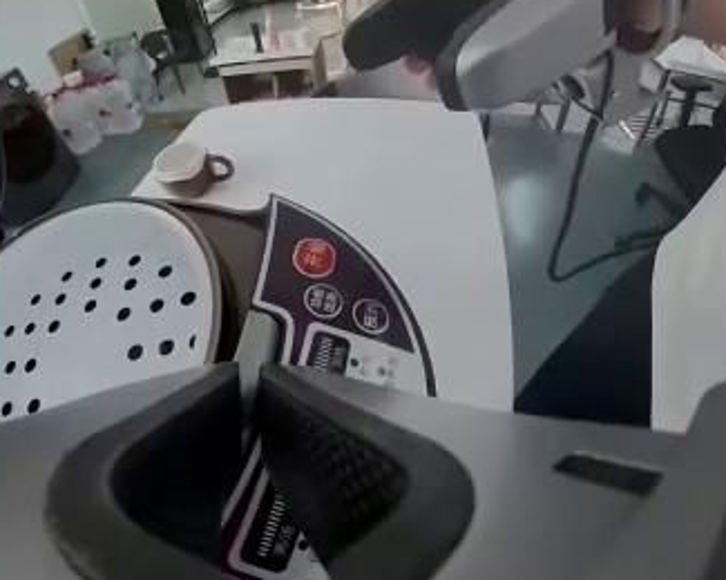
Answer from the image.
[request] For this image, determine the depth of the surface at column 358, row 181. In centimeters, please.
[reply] The depth is 50.4 cm.
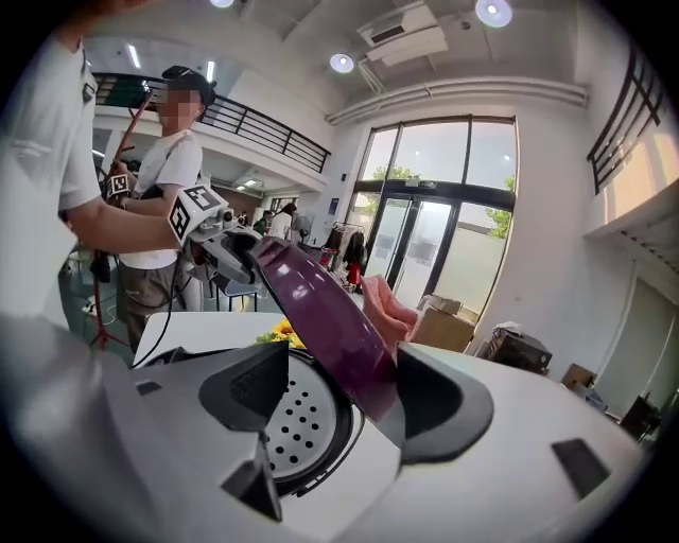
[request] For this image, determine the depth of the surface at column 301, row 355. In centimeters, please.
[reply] The depth is 32.8 cm.
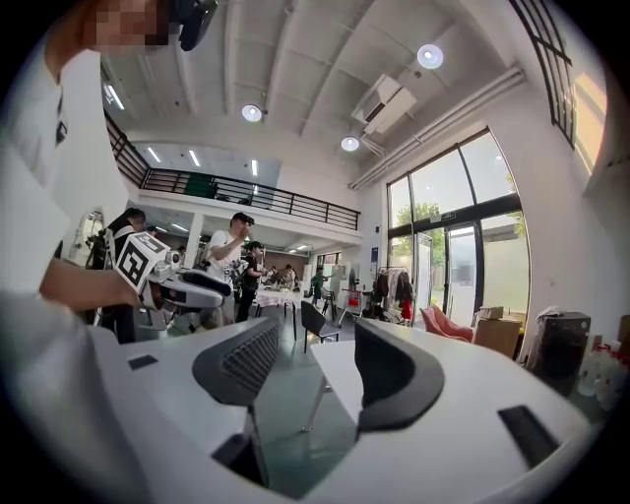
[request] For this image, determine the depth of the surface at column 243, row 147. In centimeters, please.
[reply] The depth is 445.3 cm.
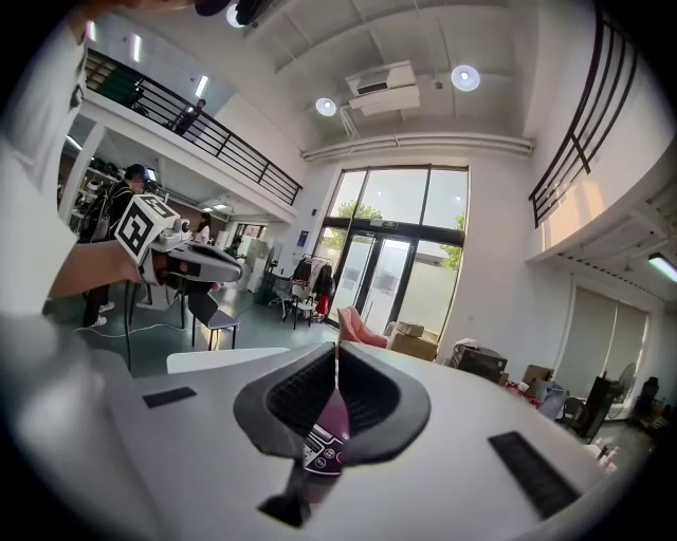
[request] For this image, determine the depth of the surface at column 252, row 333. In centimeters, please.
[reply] The depth is 227.1 cm.
